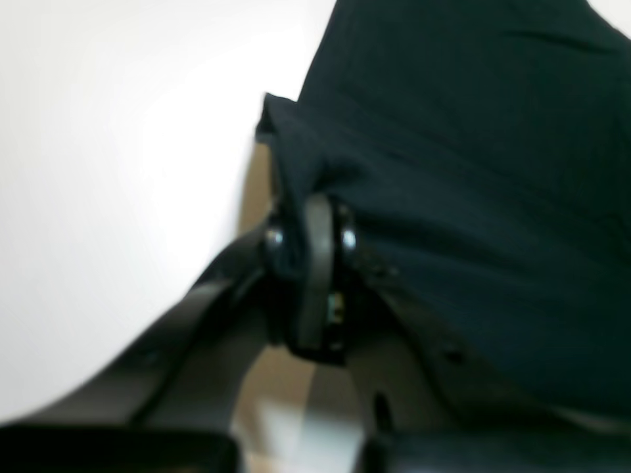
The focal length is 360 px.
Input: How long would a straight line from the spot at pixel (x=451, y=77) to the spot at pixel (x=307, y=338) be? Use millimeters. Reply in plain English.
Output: approx 219 millimeters
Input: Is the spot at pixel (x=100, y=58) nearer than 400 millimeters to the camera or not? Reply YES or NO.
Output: YES
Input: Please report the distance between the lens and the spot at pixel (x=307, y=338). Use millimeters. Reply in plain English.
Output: That's 103 millimeters.
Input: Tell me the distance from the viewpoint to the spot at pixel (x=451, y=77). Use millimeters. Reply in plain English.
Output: 246 millimeters, roughly.
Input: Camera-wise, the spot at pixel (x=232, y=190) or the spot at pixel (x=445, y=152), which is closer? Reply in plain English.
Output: The spot at pixel (x=232, y=190) is closer.
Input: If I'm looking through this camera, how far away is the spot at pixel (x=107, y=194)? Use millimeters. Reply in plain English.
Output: Estimated at 184 millimeters.
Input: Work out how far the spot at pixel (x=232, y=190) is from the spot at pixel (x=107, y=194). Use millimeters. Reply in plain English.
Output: 65 millimeters or so.
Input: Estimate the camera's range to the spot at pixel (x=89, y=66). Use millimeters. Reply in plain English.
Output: Maybe 188 millimeters.
